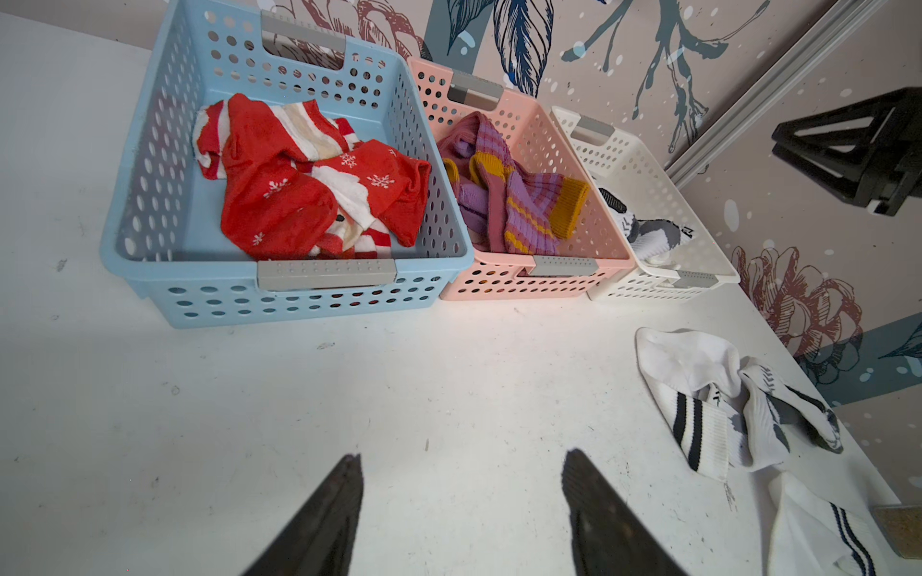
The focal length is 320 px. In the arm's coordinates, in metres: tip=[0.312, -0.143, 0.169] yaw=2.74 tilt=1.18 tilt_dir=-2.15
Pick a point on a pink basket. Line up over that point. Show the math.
Pink basket: at (501, 277)
Spot straight below the gripper: (363, 514)
Gap right in the image ≈ 0.087 m
Gap up in the image ≈ 0.173 m
Image right, in the arm's axes = (cos(yaw), sin(yaw)) = (cos(2.74), sin(2.74)) = (-0.920, 0.391)
Image up, in the arm's axes = (-sin(yaw), cos(yaw)) = (-0.391, -0.920)
Move = gap right × image right + gap up × image up = 0.087 × (-0.920, 0.391) + 0.173 × (-0.391, -0.920) = (-0.148, -0.125) m
Goal = tip + move = (0.312, -0.143) + (-0.148, -0.125) = (0.164, -0.268) m
Distance to move = √((-0.148)² + (-0.125)²) = 0.194 m
Lined up before the move (within 0.02 m)? 0.194 ≥ 0.02, so no
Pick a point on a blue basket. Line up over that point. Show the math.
Blue basket: at (168, 248)
Spot straight below the gripper: (363, 514)
Gap right in the image ≈ -0.162 m
Gap up in the image ≈ 0.133 m
Image right, in the arm's axes = (cos(yaw), sin(yaw)) = (cos(2.74), sin(2.74)) = (-0.920, 0.391)
Image up, in the arm's axes = (-sin(yaw), cos(yaw)) = (-0.391, -0.920)
Move = gap right × image right + gap up × image up = -0.162 × (-0.920, 0.391) + 0.133 × (-0.391, -0.920) = (0.097, -0.186) m
Goal = tip + move = (0.312, -0.143) + (0.097, -0.186) = (0.409, -0.329) m
Distance to move = √(0.097² + (-0.186)²) = 0.210 m
Lined up before the move (within 0.02 m)? 0.210 ≥ 0.02, so no
